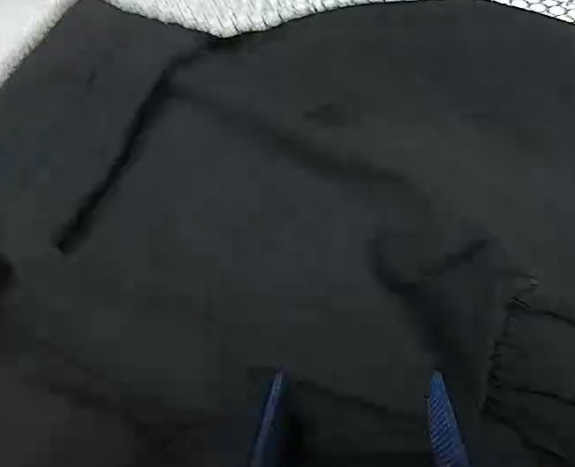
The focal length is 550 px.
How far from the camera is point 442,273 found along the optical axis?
15.1cm

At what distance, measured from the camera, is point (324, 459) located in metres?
0.12

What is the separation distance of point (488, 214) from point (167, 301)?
10.2cm

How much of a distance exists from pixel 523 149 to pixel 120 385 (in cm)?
14.7

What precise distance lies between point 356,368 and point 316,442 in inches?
0.89

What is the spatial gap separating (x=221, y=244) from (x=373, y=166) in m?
0.06

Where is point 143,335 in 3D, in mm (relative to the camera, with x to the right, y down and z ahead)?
(-43, 30, 155)

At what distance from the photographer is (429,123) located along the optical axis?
0.593ft

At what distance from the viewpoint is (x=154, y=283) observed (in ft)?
0.55

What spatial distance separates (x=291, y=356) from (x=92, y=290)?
7.4 cm

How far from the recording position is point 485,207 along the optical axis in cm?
16.3

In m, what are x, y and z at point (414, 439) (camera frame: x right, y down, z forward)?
(0.029, 0.048, 0.118)

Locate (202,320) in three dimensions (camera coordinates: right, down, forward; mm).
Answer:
(-25, 25, 154)

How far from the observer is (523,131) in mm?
171

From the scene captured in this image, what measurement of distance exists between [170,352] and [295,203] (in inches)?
2.52

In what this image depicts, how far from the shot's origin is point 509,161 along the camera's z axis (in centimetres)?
17.1

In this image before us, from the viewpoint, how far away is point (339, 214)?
172 mm

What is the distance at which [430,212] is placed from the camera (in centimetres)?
16.6
